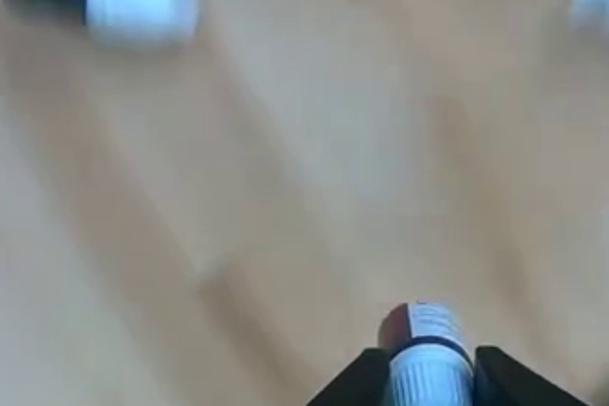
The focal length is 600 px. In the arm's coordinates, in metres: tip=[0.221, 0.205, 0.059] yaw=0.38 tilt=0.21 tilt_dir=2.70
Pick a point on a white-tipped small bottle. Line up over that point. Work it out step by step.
White-tipped small bottle: pixel (419, 336)
Going straight down, the gripper lands at: (441, 380)
Error right in the picture ≈ -0.004 m
Error up in the picture ≈ 0.008 m
Picture right, in the arm's axes = (cos(yaw), sin(yaw)) = (cos(0.38), sin(0.38)) = (0.929, 0.371)
Picture up, in the arm's axes = (-sin(yaw), cos(yaw)) = (-0.371, 0.929)
Move = error right · picture right + error up · picture up = -0.004 · (0.929, 0.371) + 0.008 · (-0.371, 0.929) = (-0.007, 0.006) m
Goal = tip + move = (0.221, 0.205) + (-0.007, 0.006) = (0.214, 0.211) m
Distance to move = √((-0.007)² + 0.006²) = 0.009 m
Lined up already (within 0.02 m)? 0.009 < 0.02, so yes
